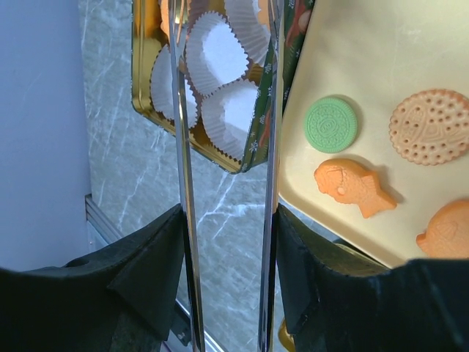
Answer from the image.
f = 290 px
Trimming the picture from its left side, which would disappear sooner: the pale orange cookie at [429, 126] or the orange fish cookie at [342, 179]?

the orange fish cookie

Which direction, right or left, would the orange fish cookie at [342, 179] need to go to end up on the other side of the pale orange cookie at [429, 126] as seen by the camera?

right

Should the camera pan left to bring the yellow tray at [371, 53] to the centre of the shot?

no

Turning the image 90 degrees clockwise, in which half would the yellow tray at [371, 53] land, top or bottom?

bottom

